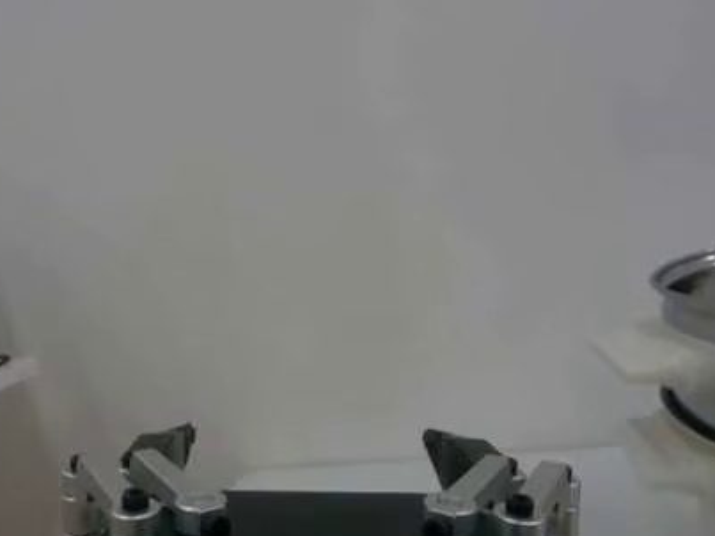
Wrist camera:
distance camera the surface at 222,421 Around 734 mm.
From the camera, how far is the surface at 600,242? Around 626 mm.
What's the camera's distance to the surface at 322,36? Around 646 mm.
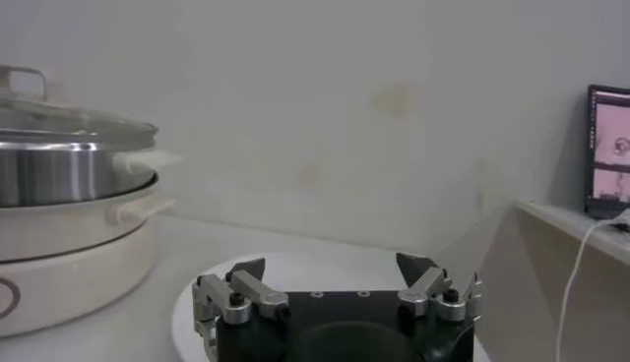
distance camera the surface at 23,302 Around 331 mm.
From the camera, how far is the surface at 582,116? Around 662 mm.
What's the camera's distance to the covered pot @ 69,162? Around 332 mm.
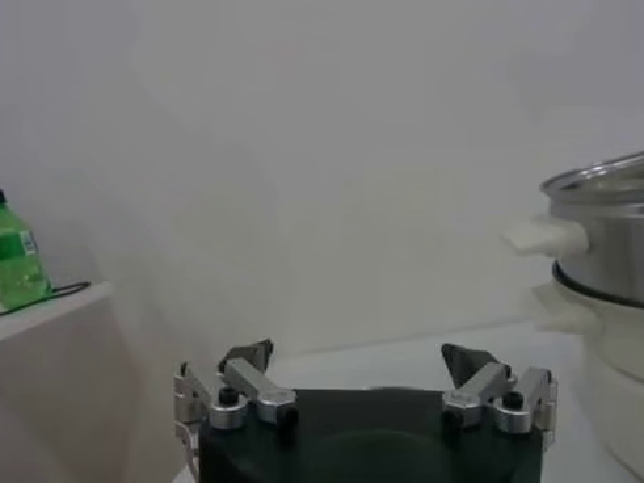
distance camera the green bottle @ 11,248 Around 600 mm.
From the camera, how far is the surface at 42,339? Around 924 mm.
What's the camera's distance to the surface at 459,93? Around 594 mm.
